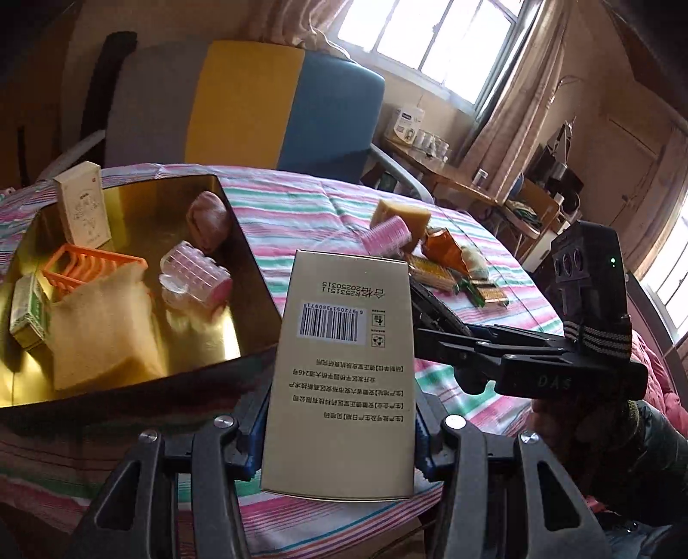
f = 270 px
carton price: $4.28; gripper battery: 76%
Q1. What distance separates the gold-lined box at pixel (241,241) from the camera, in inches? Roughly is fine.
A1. 9

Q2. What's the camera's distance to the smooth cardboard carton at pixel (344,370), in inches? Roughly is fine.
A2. 3

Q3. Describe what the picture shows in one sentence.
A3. A gripper holds a carton with a barcode in front of a table with a striped cloth, where an open gold-lined box and various small items are laid out.

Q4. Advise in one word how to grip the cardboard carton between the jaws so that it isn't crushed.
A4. Gently

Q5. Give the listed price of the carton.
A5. $4.28

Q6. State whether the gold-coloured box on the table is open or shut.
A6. The gold-coloured box is open.

